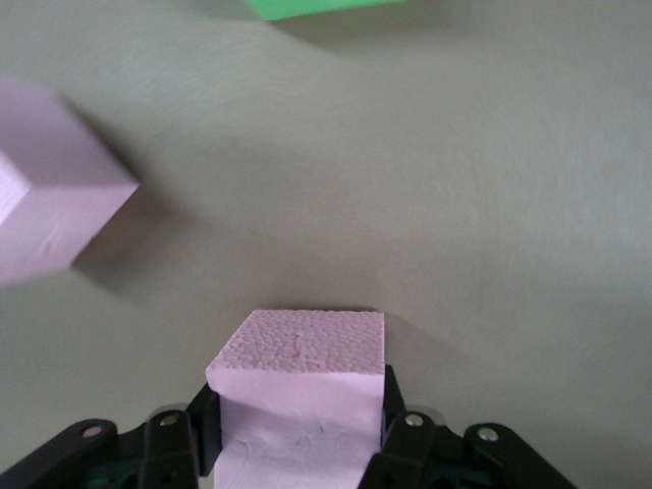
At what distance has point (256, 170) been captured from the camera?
177 mm

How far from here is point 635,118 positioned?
0.504ft

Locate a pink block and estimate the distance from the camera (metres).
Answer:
[306, 356], 0.136 metres

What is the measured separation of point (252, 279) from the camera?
0.186 metres

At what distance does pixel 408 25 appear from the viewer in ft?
0.518

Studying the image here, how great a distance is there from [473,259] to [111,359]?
0.614 ft

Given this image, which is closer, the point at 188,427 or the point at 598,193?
the point at 188,427

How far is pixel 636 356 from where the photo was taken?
17.0 cm

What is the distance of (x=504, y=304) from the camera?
0.173 m

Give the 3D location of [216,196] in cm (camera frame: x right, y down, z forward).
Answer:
(-5.2, -2.4, 18.1)

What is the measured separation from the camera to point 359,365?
5.11 inches

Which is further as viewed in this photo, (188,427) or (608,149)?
(608,149)

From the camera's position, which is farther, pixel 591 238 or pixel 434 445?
pixel 591 238

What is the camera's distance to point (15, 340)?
21.1 centimetres

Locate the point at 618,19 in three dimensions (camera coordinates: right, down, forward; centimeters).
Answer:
(10.9, -8.7, 14.8)

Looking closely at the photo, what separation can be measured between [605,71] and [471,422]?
0.159m

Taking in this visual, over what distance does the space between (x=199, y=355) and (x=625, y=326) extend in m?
0.196

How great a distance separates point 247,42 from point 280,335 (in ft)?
0.406
